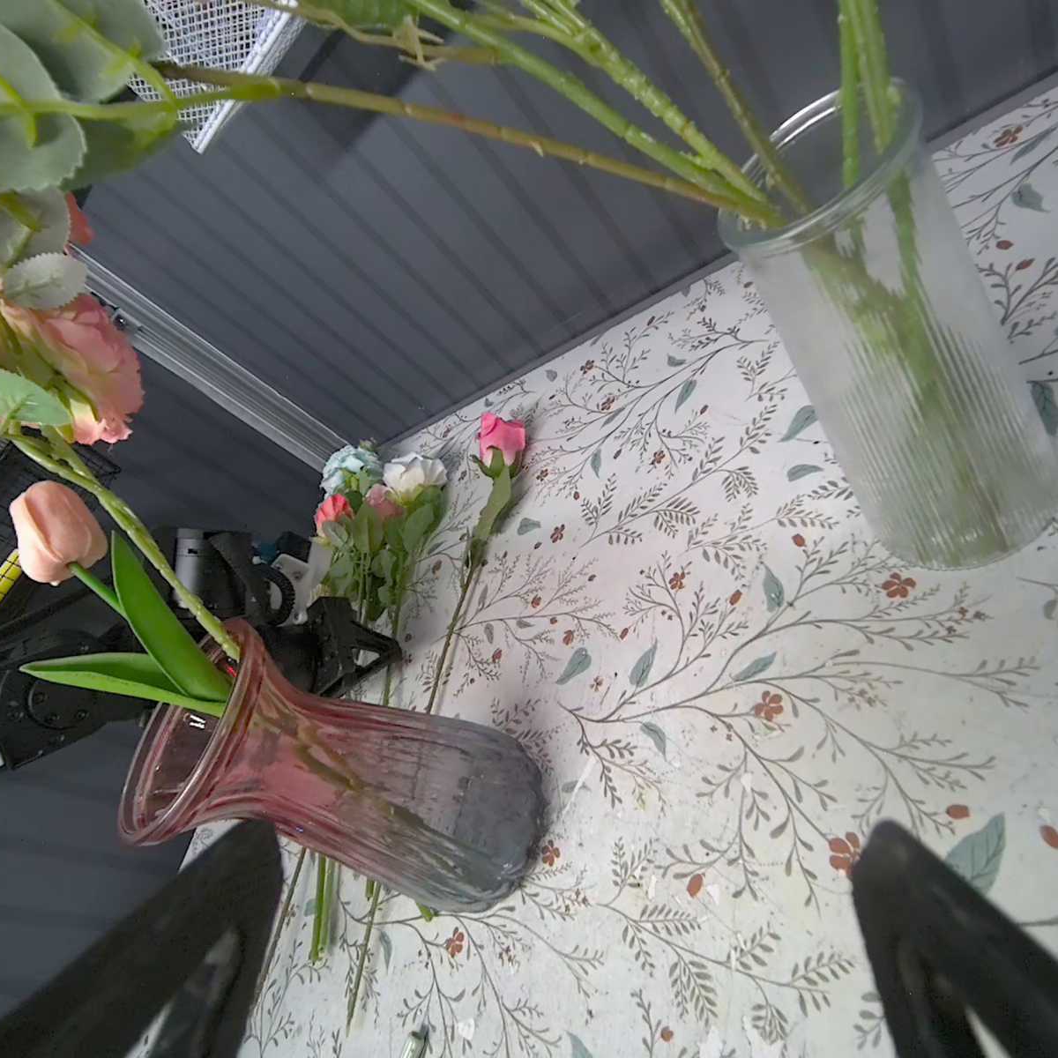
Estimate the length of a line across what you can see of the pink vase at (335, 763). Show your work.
Actual size ≈ 22.3 cm
Edges: (150, 724), (544, 808)
Apparent size = √((544 - 150)² + (808 - 724)²) = 403 px
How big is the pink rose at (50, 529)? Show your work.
Actual size ≈ 3.9 cm
Edges: (28, 490), (70, 563)
Apparent size = √((70 - 28)² + (563 - 490)²) = 84 px
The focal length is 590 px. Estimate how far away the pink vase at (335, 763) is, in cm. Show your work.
Depth = focal length × actual size / apparent size = 590 × 22.3 / 403 = 32.6 cm
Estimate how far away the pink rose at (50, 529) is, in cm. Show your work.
Depth = focal length × actual size / apparent size = 590 × 3.9 / 84 = 27.4 cm
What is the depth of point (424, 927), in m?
0.406
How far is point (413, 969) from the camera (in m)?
0.394
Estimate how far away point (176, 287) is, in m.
0.767
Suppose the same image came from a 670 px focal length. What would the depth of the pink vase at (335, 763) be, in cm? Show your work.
Depth = focal length × actual size / apparent size = 670 × 22.3 / 403 = 37.1 cm
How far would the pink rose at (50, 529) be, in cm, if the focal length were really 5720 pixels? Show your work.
Depth = focal length × actual size / apparent size = 5720 × 3.9 / 84 = 265.6 cm
